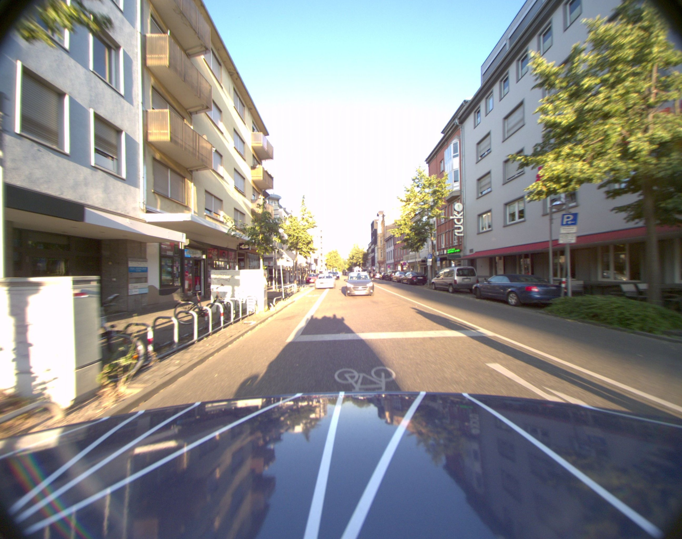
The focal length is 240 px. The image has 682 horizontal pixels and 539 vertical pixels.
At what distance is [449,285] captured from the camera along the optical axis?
53.2 ft

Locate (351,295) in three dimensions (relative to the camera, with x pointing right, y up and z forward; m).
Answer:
(0.53, -1.43, 14.36)

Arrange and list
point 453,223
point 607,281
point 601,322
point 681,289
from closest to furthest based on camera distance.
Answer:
point 601,322
point 681,289
point 607,281
point 453,223

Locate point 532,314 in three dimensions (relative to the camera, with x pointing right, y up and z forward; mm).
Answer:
(7067, -1575, 8908)

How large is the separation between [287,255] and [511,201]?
2773 centimetres

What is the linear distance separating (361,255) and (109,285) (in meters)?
70.7

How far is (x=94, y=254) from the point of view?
346 inches

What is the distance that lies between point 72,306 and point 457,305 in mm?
11939

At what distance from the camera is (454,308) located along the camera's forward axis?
10.1 metres

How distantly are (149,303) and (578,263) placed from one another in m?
19.9

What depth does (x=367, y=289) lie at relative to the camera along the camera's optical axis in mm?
14265

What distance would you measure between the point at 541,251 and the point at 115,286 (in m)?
18.8

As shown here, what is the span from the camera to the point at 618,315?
6189mm

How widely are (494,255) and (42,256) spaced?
21039 millimetres

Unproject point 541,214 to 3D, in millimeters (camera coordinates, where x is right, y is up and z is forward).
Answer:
(11773, 3384, 14125)

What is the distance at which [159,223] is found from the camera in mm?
9673

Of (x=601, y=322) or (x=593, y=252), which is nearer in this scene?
(x=601, y=322)

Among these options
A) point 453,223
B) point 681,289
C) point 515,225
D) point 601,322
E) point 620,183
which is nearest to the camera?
point 620,183

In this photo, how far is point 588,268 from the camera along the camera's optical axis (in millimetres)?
11412

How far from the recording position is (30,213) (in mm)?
4790

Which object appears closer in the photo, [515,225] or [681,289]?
[681,289]

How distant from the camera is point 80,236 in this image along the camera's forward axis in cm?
713

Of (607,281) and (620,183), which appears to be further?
(607,281)
